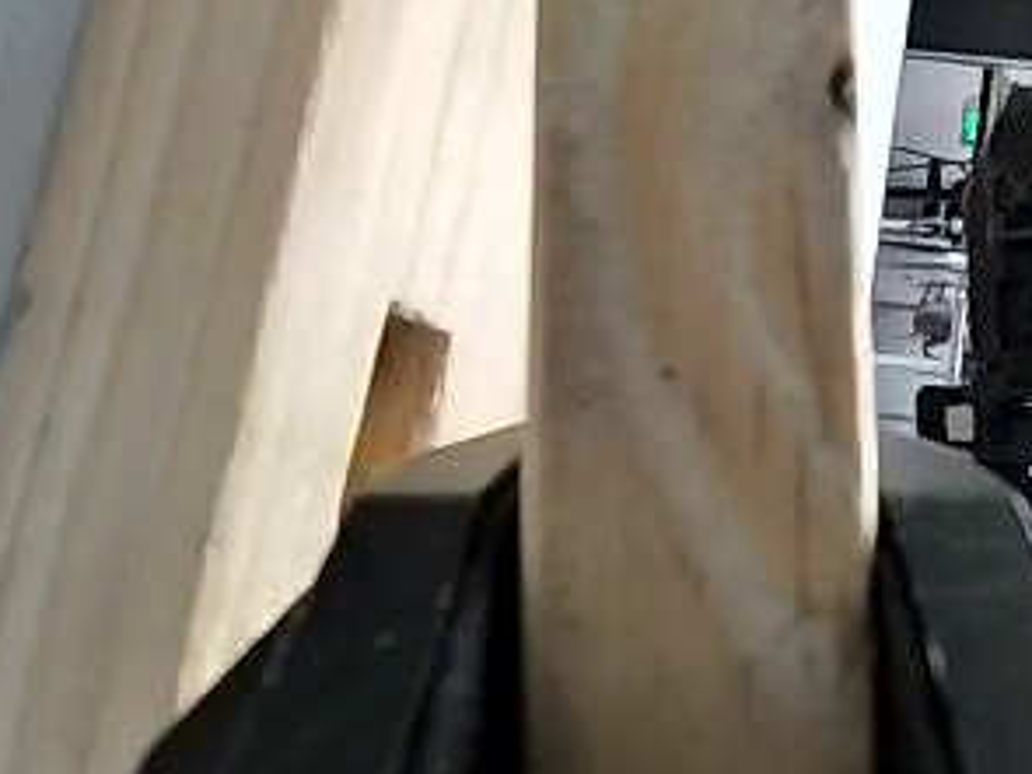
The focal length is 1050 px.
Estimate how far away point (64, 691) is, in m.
0.100
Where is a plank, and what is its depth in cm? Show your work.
Position in the image: (697, 530)
Opposite edges: (537, 301), (859, 298)
Span in pixels = √((859 - 537)² + (301 - 298)²) = 322 px
Real span ≈ 2.0 cm
Distance = focal length · real span / span in pixels = 1050 · 2.0 / 322 = 6.5 cm
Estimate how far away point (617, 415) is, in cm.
6.4
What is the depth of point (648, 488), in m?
0.064
